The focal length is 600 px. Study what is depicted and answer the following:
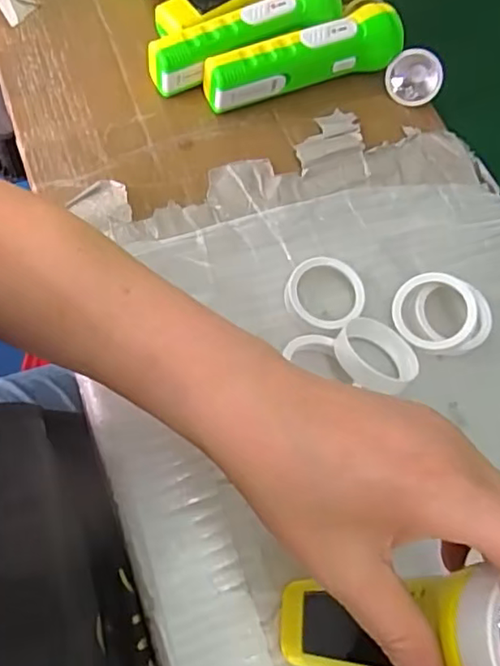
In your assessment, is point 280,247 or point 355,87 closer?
point 280,247

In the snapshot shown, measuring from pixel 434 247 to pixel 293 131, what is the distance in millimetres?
139

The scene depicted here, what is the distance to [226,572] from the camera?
14.00 inches

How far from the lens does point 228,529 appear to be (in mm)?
362

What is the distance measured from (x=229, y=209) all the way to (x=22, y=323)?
20.4 cm

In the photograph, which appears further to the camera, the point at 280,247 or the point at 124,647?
the point at 280,247

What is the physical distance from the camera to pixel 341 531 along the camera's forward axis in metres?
0.22

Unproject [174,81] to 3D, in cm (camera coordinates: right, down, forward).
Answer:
(-5.9, -19.4, 44.3)

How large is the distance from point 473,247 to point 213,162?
19.9 cm

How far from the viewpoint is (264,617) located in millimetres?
353

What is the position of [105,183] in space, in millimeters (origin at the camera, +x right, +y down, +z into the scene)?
(-105, -110, 423)

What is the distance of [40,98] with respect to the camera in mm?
448

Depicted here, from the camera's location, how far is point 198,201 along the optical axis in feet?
1.43

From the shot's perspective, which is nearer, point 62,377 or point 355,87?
point 355,87

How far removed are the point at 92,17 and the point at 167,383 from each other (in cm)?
37.0

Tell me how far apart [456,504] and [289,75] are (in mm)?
350

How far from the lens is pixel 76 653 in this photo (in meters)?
0.26

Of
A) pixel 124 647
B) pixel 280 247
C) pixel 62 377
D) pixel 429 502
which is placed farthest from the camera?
pixel 62 377

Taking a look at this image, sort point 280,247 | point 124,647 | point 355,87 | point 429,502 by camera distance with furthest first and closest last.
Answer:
1. point 355,87
2. point 280,247
3. point 124,647
4. point 429,502

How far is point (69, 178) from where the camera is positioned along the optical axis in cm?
42.4

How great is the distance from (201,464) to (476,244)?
250mm

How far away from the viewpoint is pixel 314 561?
0.23 meters

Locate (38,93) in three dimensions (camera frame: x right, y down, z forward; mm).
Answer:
(-167, -189, 448)
